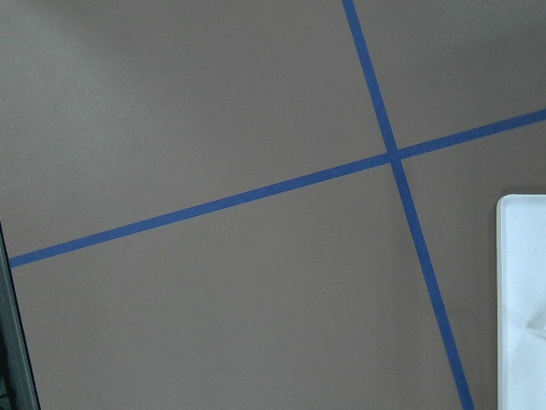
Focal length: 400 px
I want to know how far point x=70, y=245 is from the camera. 0.400 meters
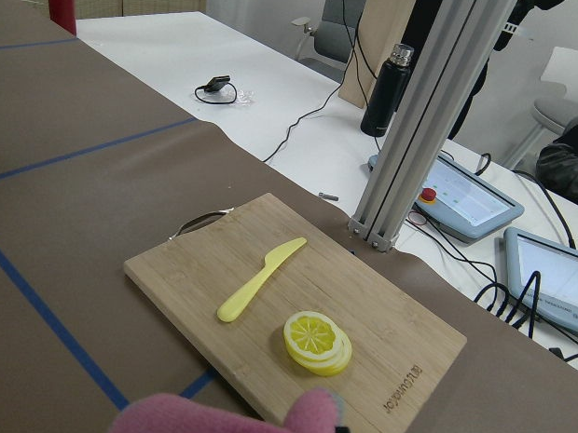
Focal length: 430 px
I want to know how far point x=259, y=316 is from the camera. 0.462 meters
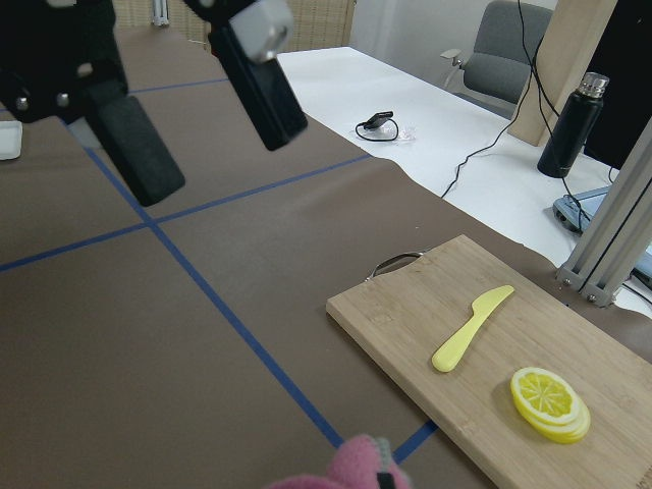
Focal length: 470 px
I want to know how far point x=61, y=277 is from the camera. 0.500 meters
